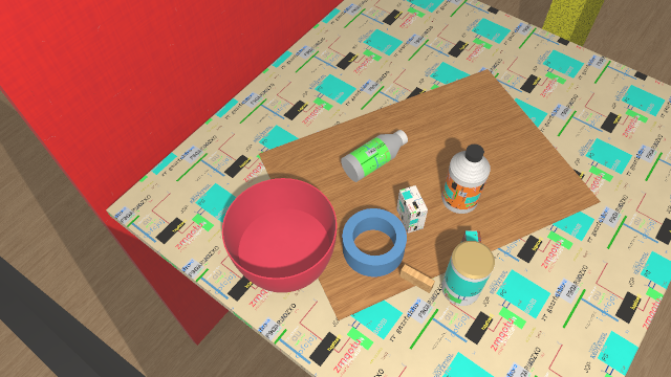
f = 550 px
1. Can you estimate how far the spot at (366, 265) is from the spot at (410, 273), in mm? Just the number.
77
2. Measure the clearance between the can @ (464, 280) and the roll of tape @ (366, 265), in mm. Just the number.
79
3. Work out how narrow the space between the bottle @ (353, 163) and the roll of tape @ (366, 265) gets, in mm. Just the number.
79
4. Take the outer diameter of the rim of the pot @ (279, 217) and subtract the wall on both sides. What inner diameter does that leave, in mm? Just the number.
189
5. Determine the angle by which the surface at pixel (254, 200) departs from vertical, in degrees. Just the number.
7
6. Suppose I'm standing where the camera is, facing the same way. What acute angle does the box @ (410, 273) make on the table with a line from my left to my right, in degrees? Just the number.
33
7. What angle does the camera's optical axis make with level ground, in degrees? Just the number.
57
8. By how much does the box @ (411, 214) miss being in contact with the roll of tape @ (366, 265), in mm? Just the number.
15
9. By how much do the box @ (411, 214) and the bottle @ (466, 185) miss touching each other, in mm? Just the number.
58
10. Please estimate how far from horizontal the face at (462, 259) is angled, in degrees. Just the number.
0
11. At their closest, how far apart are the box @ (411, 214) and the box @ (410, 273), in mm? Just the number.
76
